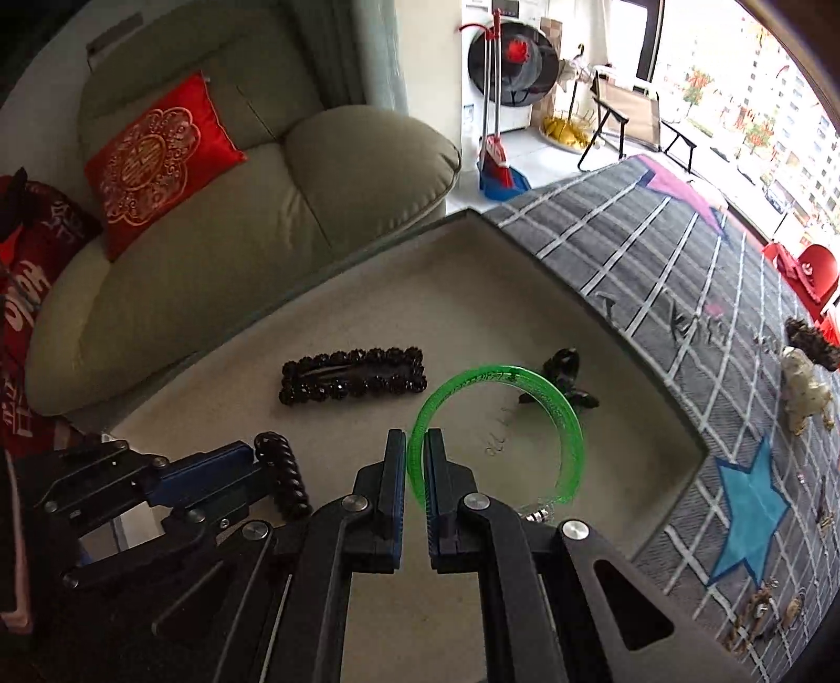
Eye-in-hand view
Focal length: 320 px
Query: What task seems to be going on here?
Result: A gripper is picking up or placing a green ring among small black accessories in a shallow tray.
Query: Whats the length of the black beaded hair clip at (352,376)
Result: 3.1 inches
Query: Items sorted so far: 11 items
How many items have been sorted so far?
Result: 11 items
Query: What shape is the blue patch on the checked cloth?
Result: It is shaped like a five-pointed star.
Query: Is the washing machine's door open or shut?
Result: It looks shut.
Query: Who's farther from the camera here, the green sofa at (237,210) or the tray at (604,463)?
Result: the green sofa
